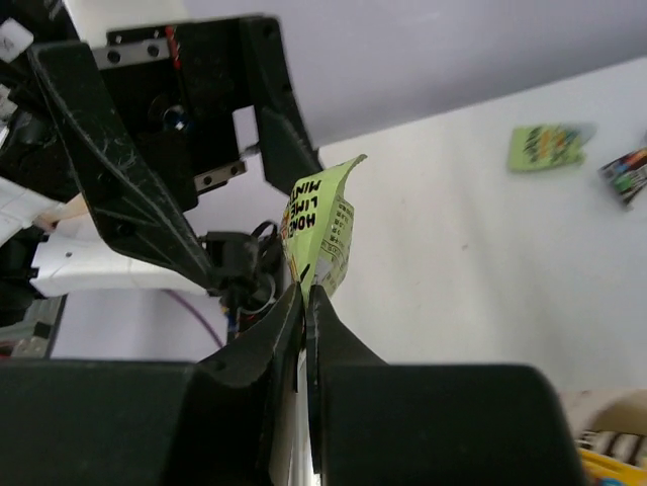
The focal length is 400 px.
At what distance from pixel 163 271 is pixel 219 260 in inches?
2.69

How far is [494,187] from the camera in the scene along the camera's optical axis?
0.561 m

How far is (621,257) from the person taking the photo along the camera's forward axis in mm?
461

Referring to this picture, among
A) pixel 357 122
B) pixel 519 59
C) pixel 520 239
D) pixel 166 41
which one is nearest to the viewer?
pixel 166 41

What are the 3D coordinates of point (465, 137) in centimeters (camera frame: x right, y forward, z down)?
(22.2, 61.8, -17.5)

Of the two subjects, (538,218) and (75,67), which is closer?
(75,67)

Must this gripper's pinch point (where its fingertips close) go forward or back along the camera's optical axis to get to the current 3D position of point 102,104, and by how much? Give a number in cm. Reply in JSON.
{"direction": "forward", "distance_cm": 3.0}

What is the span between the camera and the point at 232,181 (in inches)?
29.95

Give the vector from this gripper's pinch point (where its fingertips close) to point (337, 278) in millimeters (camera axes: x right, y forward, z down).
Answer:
(11, 4, -5)

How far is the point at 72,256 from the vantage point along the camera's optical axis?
46.7 cm

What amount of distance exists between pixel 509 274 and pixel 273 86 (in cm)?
39.6

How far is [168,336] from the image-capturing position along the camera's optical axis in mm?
655

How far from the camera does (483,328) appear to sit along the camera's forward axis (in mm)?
480

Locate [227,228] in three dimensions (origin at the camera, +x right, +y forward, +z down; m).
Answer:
(-0.172, 0.709, -0.037)

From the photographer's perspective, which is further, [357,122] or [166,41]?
[357,122]

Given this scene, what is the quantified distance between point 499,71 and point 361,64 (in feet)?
0.746

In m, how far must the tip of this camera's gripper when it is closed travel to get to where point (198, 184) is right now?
0.140

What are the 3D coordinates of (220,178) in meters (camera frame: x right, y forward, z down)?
(-0.069, 0.265, -0.047)

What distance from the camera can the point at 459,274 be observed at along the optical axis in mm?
521

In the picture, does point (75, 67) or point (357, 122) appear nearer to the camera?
point (75, 67)

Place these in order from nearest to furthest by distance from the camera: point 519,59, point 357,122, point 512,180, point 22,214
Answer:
point 22,214 → point 512,180 → point 519,59 → point 357,122

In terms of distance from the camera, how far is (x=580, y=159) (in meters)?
0.530

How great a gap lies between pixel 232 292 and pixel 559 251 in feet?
1.362

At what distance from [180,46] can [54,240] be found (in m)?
0.375

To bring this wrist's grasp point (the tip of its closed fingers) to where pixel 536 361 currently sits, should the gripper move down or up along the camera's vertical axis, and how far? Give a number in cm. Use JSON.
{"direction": "down", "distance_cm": 11.1}

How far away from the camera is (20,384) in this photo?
0.033 m

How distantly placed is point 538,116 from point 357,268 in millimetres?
354
